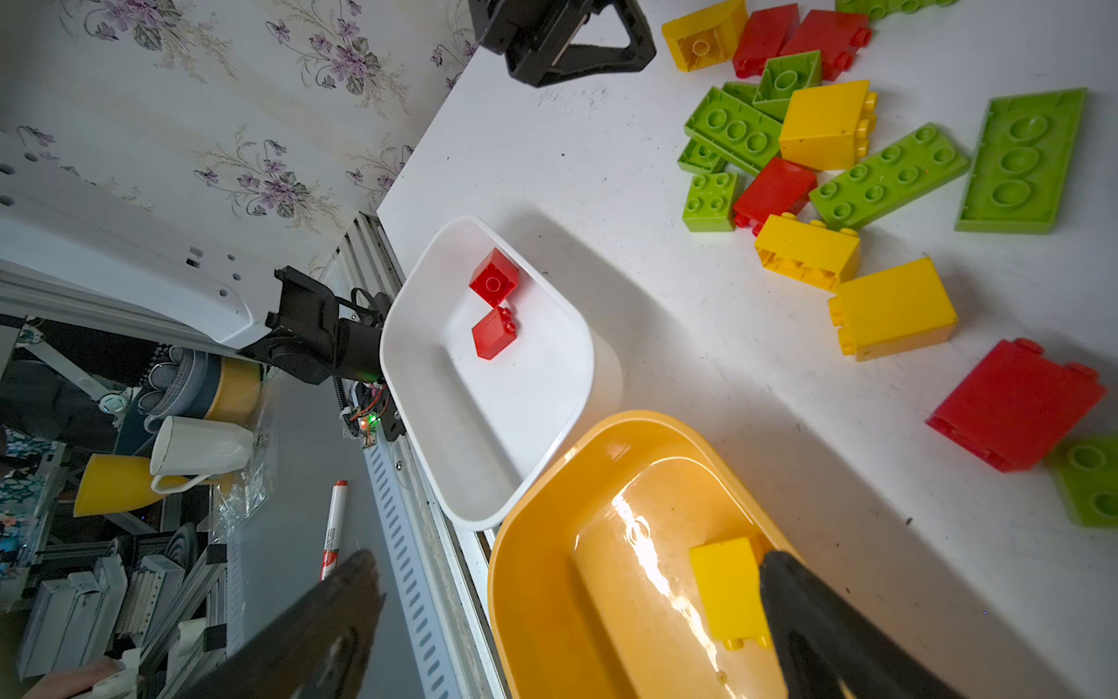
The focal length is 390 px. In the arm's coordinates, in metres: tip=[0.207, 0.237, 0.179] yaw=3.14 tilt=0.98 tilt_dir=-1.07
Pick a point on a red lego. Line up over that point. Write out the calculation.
Red lego: at (786, 180)
Where the gripper would land: (734, 526)
Error right in the image ≈ 0.062 m
Error up in the image ≈ 0.188 m
Image right, in the arm's axes = (cos(yaw), sin(yaw)) = (cos(3.14), sin(3.14)) = (-1.000, 0.002)
Image up, in the arm's axes = (-sin(yaw), cos(yaw)) = (-0.002, -1.000)
Move = error right × image right + error up × image up = 0.062 × (-1.000, 0.002) + 0.188 × (-0.002, -1.000) = (-0.062, -0.188) m
Target = tip + move = (0.207, 0.237) + (-0.062, -0.188) = (0.145, 0.049) m
Length of the move = √((-0.062)² + (-0.188)²) = 0.198 m
Lined up already (within 0.02 m)? 0.198 ≥ 0.02, so no
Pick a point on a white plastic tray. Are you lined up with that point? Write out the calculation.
White plastic tray: at (491, 416)
Where the gripper would land: (734, 526)
Error right in the image ≈ -0.202 m
Error up in the image ≈ 0.083 m
Image right, in the arm's axes = (cos(yaw), sin(yaw)) = (cos(3.14), sin(3.14)) = (-1.000, 0.002)
Image up, in the arm's axes = (-sin(yaw), cos(yaw)) = (-0.002, -1.000)
Move = error right × image right + error up × image up = -0.202 × (-1.000, 0.002) + 0.083 × (-0.002, -1.000) = (0.202, -0.083) m
Target = tip + move = (0.207, 0.237) + (0.202, -0.083) = (0.409, 0.154) m
Length of the move = √(0.202² + (-0.083)²) = 0.218 m
Lined up (within 0.02 m)? 0.218 ≥ 0.02, so no
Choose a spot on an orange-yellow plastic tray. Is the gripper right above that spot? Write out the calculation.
Orange-yellow plastic tray: at (595, 605)
Where the gripper would land: (734, 526)
Error right in the image ≈ -0.095 m
Error up in the image ≈ -0.048 m
Image right, in the arm's axes = (cos(yaw), sin(yaw)) = (cos(3.14), sin(3.14)) = (-1.000, 0.002)
Image up, in the arm's axes = (-sin(yaw), cos(yaw)) = (-0.002, -1.000)
Move = error right × image right + error up × image up = -0.095 × (-1.000, 0.002) + (-0.048) × (-0.002, -1.000) = (0.095, 0.048) m
Target = tip + move = (0.207, 0.237) + (0.095, 0.048) = (0.302, 0.285) m
Length of the move = √(0.095² + 0.048²) = 0.106 m
Lined up (within 0.02 m)? 0.106 ≥ 0.02, so no
